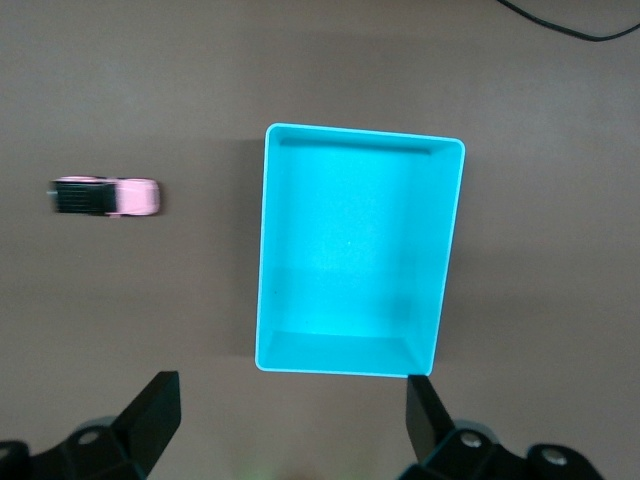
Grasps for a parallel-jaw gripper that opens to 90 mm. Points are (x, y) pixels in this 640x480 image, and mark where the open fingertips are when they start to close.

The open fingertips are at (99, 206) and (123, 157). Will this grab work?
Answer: No

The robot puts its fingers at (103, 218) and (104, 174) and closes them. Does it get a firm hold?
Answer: Yes

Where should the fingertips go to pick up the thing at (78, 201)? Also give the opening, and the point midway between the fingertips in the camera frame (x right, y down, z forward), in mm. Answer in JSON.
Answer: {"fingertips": [[105, 171], [108, 221]], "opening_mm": 73, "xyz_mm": [-311, -65, 555]}

